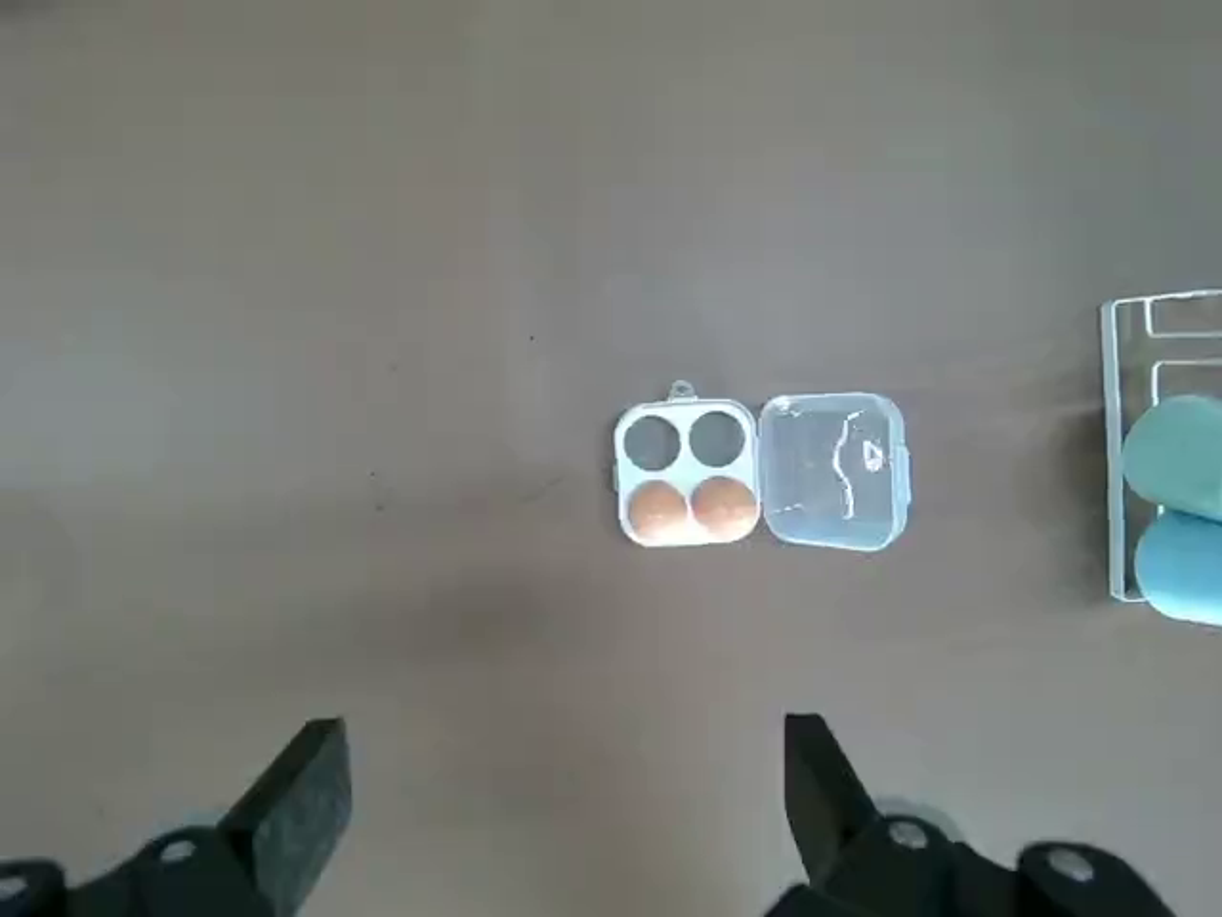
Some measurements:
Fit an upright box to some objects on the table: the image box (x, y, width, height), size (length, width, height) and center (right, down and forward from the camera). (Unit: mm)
1. clear plastic egg box: [613, 382, 298, 170]; [182, 111, 103]; [95, 8, 513] mm

